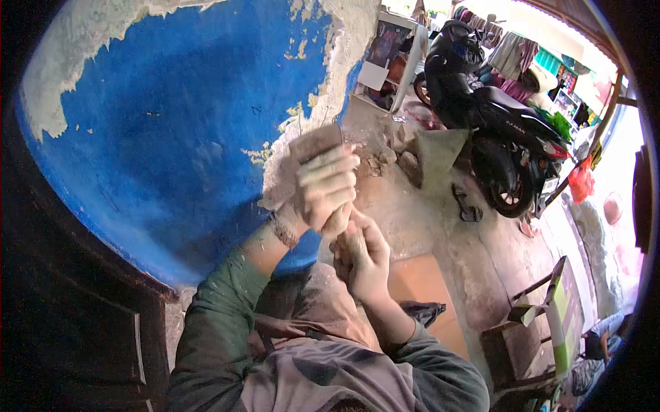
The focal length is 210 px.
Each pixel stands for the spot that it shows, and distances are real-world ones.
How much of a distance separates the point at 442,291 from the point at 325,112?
956 millimetres

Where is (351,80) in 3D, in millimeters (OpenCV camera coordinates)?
(31, -139, 218)

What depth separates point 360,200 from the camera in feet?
3.464

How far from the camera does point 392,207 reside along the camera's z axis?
106.9cm

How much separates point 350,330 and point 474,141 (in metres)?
1.487

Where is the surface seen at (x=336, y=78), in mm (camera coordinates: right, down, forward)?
(12, -137, 214)

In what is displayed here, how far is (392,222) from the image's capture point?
39.55 inches

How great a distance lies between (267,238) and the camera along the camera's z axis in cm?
28.1

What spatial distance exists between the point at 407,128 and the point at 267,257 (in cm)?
136.9

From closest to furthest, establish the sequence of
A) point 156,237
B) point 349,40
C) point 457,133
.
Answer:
point 349,40 < point 156,237 < point 457,133

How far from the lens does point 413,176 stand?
1.204 m

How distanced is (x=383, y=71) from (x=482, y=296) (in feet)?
5.697

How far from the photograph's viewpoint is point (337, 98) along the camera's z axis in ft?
0.772

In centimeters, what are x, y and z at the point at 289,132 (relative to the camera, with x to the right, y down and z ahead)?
(-4.6, -8.6, 26.4)

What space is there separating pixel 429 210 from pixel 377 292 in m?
1.053

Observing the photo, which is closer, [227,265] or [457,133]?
[227,265]

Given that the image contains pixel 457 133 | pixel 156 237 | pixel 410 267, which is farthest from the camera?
pixel 457 133

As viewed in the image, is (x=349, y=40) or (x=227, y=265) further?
(x=227, y=265)

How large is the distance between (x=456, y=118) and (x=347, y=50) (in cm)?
178.9

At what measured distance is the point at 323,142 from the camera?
0.869ft

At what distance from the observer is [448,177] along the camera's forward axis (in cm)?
122.6

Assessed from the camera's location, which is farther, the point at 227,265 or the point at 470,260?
the point at 470,260

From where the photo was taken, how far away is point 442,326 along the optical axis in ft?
2.438
